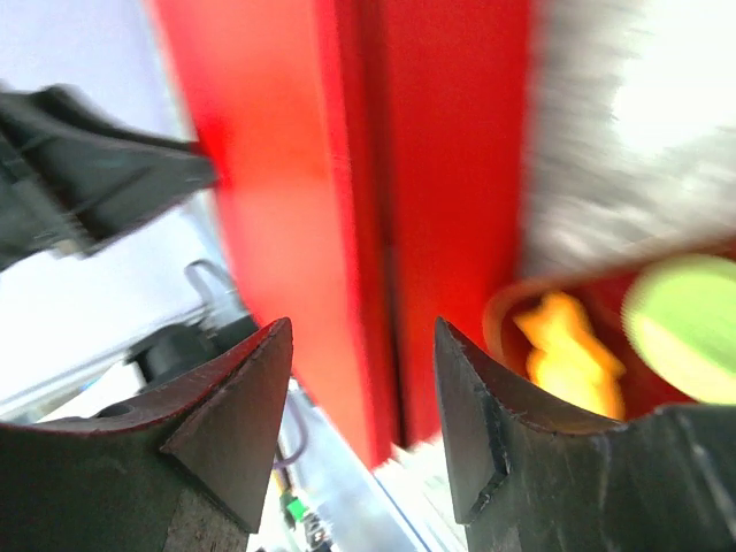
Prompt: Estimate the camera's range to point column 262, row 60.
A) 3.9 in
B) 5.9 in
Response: B)

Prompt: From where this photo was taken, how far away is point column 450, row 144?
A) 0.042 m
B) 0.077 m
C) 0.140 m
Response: C)

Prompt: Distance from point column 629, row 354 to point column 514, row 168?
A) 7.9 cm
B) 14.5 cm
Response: A)

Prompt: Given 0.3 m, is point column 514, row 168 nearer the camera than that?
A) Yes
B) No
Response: A)

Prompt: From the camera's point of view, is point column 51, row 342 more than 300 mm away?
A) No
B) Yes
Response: B)

